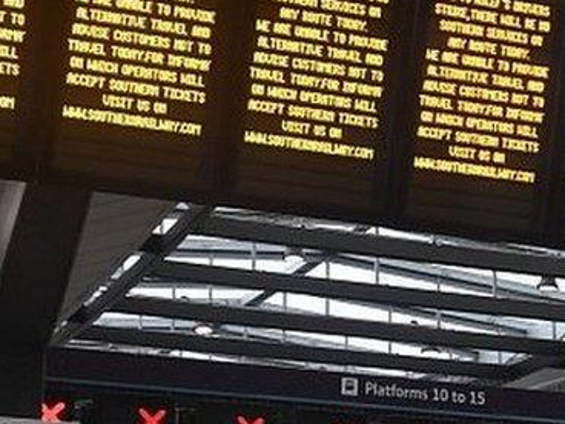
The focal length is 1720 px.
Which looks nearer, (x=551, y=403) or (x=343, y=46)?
(x=343, y=46)

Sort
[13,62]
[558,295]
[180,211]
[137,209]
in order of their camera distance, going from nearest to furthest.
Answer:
[13,62] → [137,209] → [180,211] → [558,295]

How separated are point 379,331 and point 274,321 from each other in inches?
70.4

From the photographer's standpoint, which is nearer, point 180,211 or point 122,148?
point 122,148

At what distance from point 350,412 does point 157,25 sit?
9472 millimetres

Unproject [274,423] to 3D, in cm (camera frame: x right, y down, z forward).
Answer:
(-8, 207, 1686)

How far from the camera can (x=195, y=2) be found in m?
7.91

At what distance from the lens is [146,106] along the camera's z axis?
7.85 metres

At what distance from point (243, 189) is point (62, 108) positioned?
0.88 metres

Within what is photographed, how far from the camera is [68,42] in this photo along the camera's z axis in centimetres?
778

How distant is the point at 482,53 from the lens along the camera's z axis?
8324 mm

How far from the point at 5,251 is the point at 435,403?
7118 millimetres

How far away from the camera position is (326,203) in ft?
26.3

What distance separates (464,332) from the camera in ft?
89.7

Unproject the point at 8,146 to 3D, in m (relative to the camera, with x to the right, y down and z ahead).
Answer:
(-1.20, -0.28, 7.70)

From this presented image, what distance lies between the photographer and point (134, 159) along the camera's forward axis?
25.7 feet

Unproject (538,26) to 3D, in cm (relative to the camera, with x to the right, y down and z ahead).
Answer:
(125, -90, 836)

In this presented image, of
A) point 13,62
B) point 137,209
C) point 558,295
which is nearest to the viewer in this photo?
point 13,62

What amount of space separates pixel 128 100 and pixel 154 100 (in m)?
0.12

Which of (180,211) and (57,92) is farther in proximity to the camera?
(180,211)

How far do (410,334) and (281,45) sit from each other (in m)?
19.2

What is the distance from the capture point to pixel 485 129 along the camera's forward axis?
8.30 meters

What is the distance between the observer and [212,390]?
16.3 m
